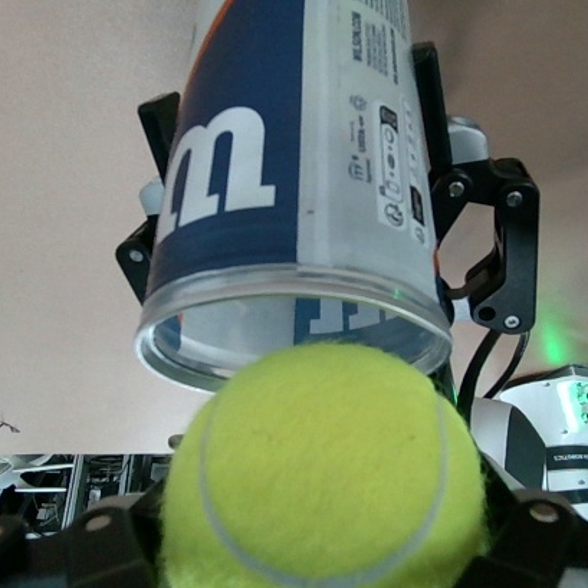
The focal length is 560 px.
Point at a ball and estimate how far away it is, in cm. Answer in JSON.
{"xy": [325, 469], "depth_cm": 10.6}
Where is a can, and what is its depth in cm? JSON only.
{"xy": [301, 130], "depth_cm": 13.9}
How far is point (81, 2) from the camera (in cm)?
27.3
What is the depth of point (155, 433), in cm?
108.0
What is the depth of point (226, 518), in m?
0.103
